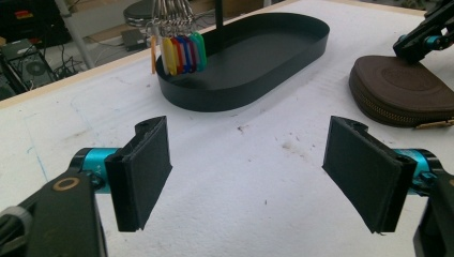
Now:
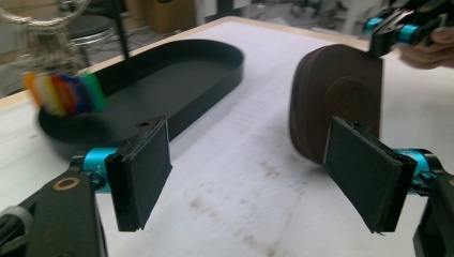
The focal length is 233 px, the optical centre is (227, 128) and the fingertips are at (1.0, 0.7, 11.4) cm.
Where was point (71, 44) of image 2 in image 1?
[187, 9]
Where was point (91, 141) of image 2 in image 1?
[197, 92]
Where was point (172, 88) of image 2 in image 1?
[257, 56]
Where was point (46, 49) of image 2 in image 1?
[170, 13]
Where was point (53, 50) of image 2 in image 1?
[174, 14]
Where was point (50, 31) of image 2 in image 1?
out of view
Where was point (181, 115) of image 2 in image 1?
[265, 78]
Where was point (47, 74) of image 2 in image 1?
[167, 35]
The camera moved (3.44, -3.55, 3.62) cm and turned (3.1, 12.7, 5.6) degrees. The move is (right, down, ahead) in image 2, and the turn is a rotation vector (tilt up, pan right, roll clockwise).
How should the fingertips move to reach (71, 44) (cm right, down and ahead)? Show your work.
Same point in image 1: (187, 9)
Lens distortion: small
Without the rotation = (187, 9) rotated by (-3.1, -12.7, -5.6) degrees = (121, 24)
Parallax in x = 121 - 71 = 50 px
Pixels from centre = 121 - 227 = -106 px
Depth = (focal length * move right - pixels from centre * move ahead) / parallax = (233 * 3.44 - (-106) * 3.62) / 50 = (801.52 - (-383.72)) / 50 = 1185.24 / 50 = 23.7 cm
Right of the camera ≈ -16.0 cm
Down from the camera ≈ -8.7 cm
Offset = (right, down, depth) - fingertips = (-16.0, -8.7, 23.7) - (1.0, 0.7, 11.4) = (-17.0, -9.4, 12.3) cm
Would the fingertips close on that exact spot? no
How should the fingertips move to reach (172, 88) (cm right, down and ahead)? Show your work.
Same point in image 1: (257, 56)
Lens distortion: small
Without the rotation = (257, 56) rotated by (-3.1, -12.7, -5.6) degrees = (199, 70)
Parallax in x = 199 - 172 = 27 px
Pixels from centre = 199 - 227 = -28 px
Depth = (focal length * move right - pixels from centre * move ahead) / parallax = (233 * 3.44 - (-28) * 3.62) / 27 = (801.52 - (-101.36)) / 27 = 902.88 / 27 = 33.4 cm
Right of the camera = (x - centre x) * depth / focal length = (172 - 227) * 33.4 / 233 = -7.9 cm
Down from the camera = (y - centre y) * depth / focal length = (88 - 128) * 33.4 / 233 = -5.7 cm
Offset = (right, down, depth) - fingertips = (-7.9, -5.7, 33.4) - (1.0, 0.7, 11.4) = (-8.9, -6.4, 22.0) cm
Would the fingertips close on that exact spot? no
